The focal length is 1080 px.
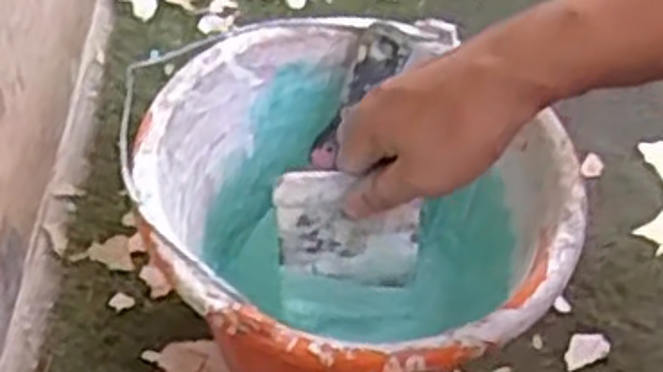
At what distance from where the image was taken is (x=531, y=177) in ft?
2.11

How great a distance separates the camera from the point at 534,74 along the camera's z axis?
0.49 metres

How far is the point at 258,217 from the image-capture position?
2.356 ft

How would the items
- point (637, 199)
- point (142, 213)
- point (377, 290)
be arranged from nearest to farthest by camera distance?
point (142, 213) → point (377, 290) → point (637, 199)

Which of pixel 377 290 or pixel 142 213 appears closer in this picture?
pixel 142 213

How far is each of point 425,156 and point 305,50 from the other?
0.17 metres

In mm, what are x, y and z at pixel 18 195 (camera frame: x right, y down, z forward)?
(-203, 6, 691)

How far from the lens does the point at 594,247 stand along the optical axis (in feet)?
2.58

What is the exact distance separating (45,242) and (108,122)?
116 mm

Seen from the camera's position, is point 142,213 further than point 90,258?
No

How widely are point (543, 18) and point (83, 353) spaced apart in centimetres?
36.2

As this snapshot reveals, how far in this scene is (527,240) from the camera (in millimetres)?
631

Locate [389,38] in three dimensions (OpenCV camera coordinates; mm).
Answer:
(35, -90, 659)

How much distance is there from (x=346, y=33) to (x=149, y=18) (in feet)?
0.88

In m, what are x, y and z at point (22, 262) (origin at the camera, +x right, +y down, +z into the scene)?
(-0.205, 0.051, 0.707)

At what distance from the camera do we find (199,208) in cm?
66.5

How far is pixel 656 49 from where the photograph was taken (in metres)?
0.48

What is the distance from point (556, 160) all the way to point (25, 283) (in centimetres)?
35.3

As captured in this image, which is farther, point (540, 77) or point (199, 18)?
point (199, 18)

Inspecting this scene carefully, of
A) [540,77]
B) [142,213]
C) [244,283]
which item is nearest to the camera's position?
[540,77]

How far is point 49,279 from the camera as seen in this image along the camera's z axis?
0.72 m

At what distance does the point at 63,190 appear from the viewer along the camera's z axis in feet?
2.51

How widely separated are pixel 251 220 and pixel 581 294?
23.1 cm
